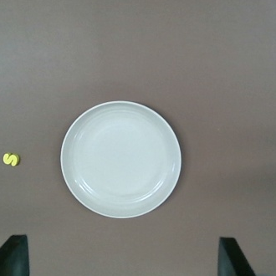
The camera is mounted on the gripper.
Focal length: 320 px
Measured from the fingertips, the beige plate at x=121, y=160 is 39 cm away.
